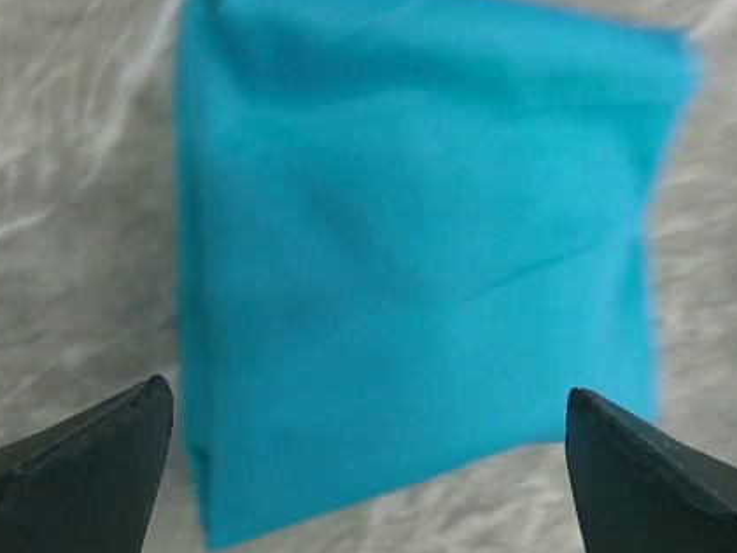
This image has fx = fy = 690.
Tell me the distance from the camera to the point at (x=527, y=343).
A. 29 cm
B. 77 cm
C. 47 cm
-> A
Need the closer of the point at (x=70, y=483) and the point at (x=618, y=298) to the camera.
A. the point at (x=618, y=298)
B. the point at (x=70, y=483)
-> B
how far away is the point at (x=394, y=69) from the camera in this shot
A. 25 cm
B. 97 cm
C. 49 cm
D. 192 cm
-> A
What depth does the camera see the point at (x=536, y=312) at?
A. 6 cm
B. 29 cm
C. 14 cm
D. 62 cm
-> B
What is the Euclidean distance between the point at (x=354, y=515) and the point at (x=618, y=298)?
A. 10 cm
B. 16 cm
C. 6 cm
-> B
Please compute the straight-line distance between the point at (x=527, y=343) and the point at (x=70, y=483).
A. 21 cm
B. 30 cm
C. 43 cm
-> A
